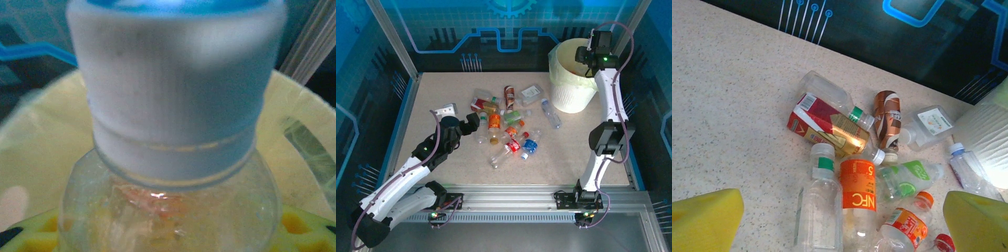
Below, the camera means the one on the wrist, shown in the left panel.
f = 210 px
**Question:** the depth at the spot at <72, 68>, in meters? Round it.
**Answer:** 0.30 m.

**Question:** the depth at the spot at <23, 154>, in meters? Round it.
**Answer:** 0.14 m.

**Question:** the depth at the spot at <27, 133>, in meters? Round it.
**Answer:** 0.15 m.

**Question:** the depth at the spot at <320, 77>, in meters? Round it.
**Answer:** 0.34 m.

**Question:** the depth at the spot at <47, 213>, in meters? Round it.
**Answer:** 0.08 m.

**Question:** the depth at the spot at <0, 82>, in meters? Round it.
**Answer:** 0.30 m.

